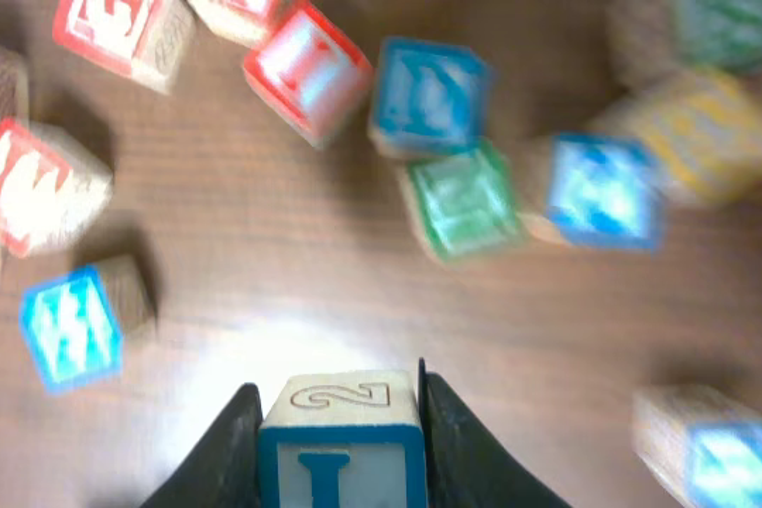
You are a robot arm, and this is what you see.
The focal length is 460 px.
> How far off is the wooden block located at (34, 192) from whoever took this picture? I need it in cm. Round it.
15 centimetres
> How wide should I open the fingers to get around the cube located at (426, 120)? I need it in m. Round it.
0.04 metres
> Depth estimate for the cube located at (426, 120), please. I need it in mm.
147 millimetres
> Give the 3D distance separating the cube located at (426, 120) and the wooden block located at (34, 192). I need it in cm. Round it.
13 centimetres
